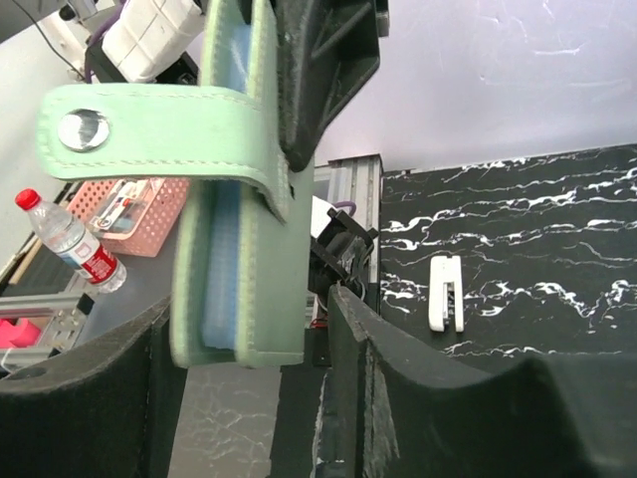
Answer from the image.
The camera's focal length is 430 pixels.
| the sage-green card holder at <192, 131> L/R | left |
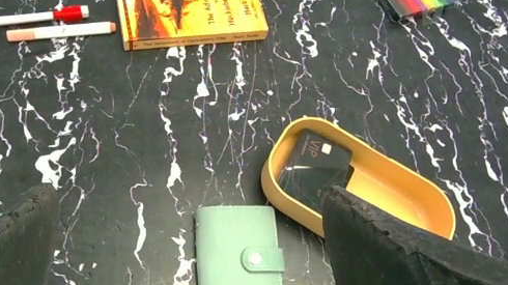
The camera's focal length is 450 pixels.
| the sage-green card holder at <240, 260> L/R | right |
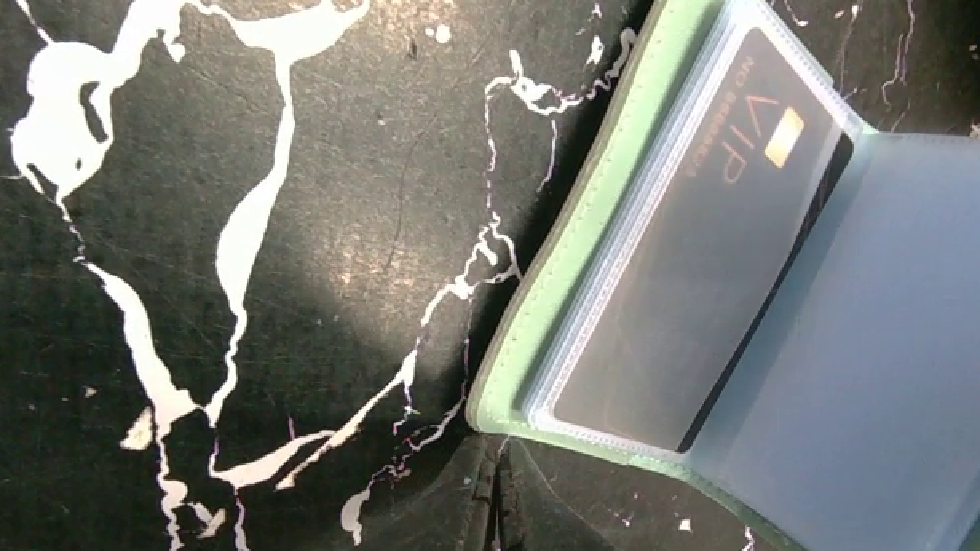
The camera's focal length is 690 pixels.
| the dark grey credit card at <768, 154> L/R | right |
